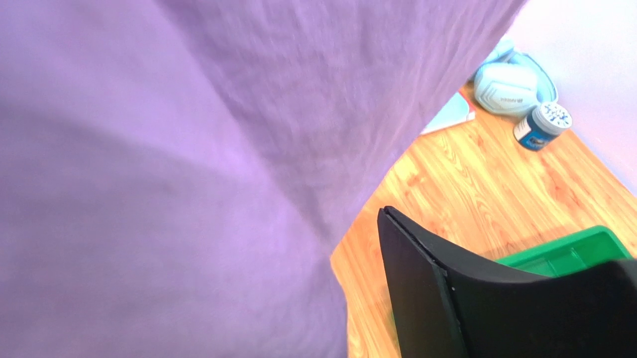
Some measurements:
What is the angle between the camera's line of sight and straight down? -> 32°.
